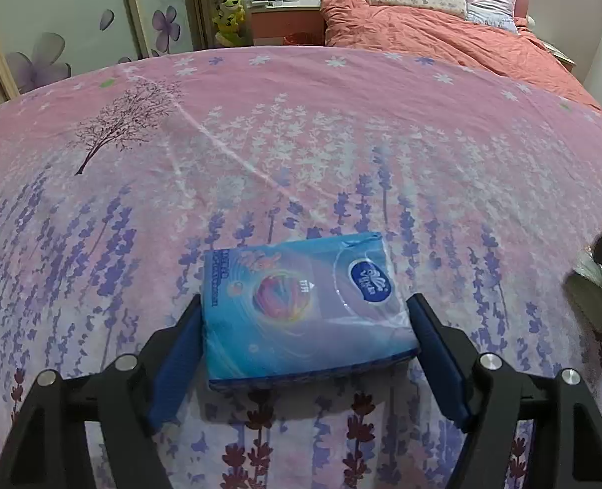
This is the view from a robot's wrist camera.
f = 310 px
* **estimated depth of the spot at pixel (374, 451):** 0.090 metres
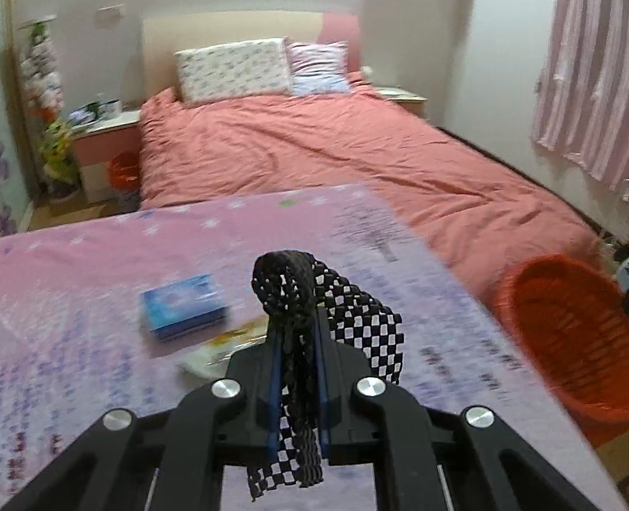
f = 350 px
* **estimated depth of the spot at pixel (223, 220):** 0.439 metres
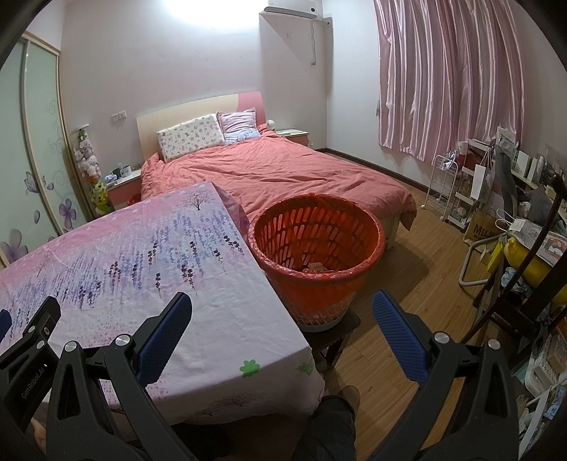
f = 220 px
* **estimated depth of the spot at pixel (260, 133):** 2.284 metres
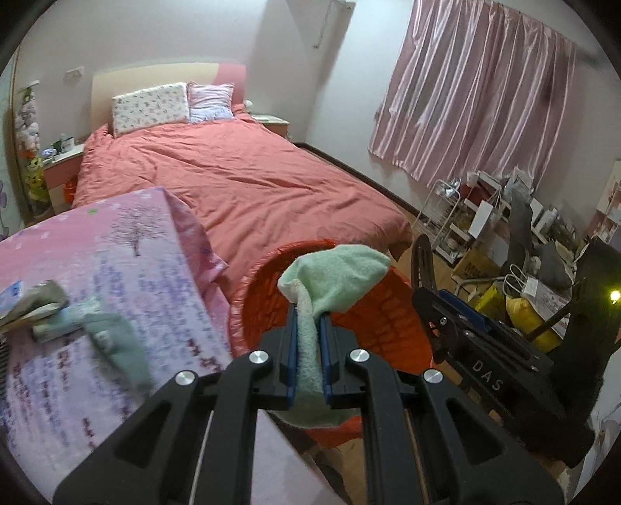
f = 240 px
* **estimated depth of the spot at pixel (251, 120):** 1.779 metres
